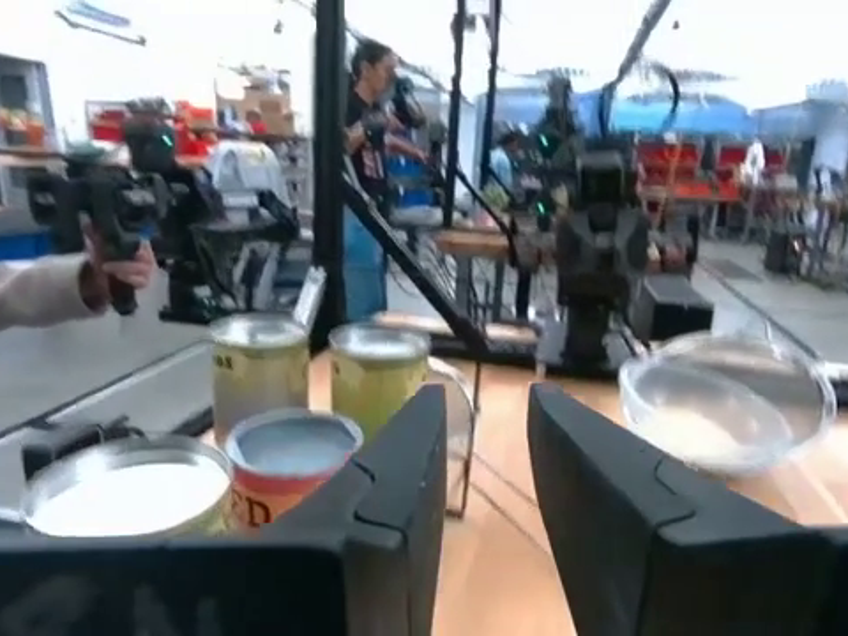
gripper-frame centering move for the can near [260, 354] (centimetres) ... left: 12.7; down: 9.3
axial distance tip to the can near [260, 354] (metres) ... 0.236
